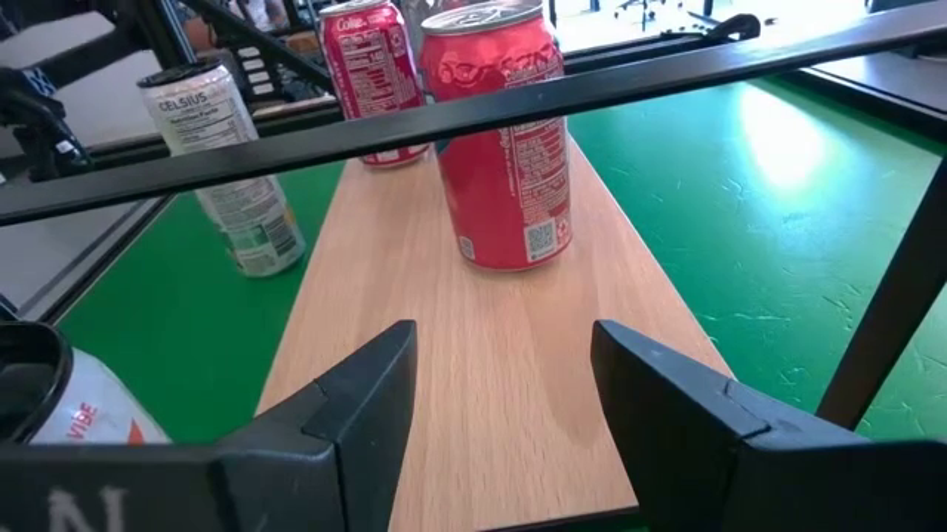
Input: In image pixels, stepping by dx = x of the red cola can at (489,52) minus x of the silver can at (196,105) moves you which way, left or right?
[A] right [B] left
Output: A
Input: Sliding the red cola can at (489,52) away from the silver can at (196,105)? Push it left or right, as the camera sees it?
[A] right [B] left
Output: A
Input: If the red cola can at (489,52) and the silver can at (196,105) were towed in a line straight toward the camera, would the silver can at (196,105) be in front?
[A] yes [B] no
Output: B
